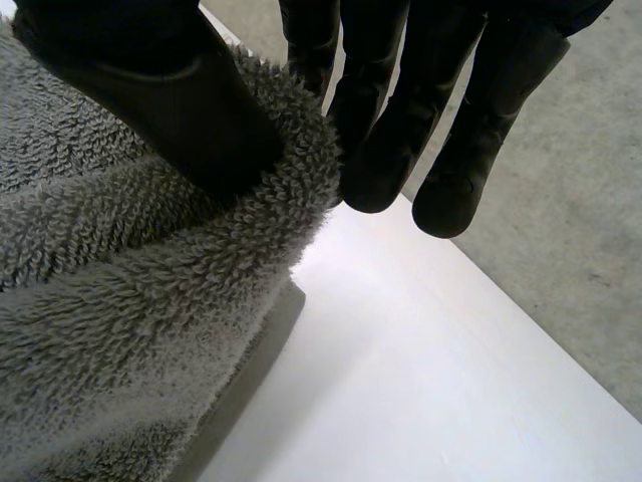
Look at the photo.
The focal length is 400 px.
The z-distance from the camera to the spot at column 636, row 371 is 21 in.
The z-distance from the camera to the spot at column 474, row 230 is 25 in.
The z-distance from the camera to the spot at column 597, row 22 is 19 in.
